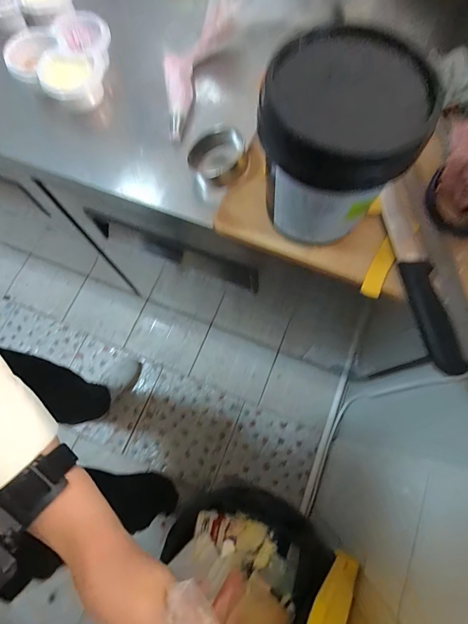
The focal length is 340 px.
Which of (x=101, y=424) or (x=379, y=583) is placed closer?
(x=379, y=583)

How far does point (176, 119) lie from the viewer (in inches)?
17.68

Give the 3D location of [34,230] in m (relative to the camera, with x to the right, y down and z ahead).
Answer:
(-0.764, -0.311, 1.298)

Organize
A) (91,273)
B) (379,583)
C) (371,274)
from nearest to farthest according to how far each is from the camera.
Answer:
(371,274) < (379,583) < (91,273)

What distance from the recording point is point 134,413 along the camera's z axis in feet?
3.64

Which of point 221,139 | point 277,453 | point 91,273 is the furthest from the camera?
point 91,273

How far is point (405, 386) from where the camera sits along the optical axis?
67.9 centimetres

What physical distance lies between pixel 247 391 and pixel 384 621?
0.68m

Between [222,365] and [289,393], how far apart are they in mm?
233

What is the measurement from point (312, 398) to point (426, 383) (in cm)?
51.0

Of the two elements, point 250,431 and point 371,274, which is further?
point 250,431

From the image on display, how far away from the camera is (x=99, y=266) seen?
3.812 feet

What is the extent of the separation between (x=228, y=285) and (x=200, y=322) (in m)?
0.16

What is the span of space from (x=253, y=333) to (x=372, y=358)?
39.0 centimetres

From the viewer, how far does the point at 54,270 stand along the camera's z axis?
4.013 ft

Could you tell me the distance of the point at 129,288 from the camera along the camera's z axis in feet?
3.81

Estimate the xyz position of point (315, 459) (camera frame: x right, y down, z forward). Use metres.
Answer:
(0.251, 0.454, 1.041)

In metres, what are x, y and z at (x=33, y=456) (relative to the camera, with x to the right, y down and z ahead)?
(-0.142, 0.102, 0.240)

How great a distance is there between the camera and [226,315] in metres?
1.14

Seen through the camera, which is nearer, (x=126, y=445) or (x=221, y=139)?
(x=221, y=139)

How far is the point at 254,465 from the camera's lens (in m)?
1.05

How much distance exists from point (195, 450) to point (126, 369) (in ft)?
1.14

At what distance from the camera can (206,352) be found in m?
1.14
